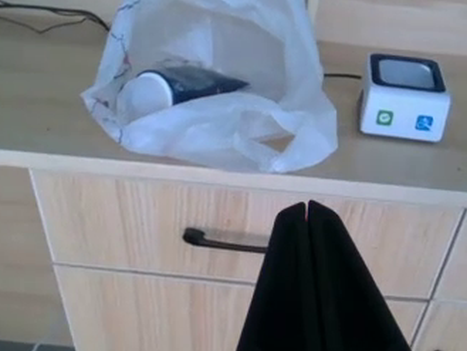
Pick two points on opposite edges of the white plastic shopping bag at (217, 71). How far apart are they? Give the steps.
True size ≈ 25.1 cm
Opposite edges: (98, 71), (321, 71)
Size in pixels = 321 - 98 = 223 px
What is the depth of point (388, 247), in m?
0.502
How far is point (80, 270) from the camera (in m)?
0.562
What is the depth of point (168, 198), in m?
0.491
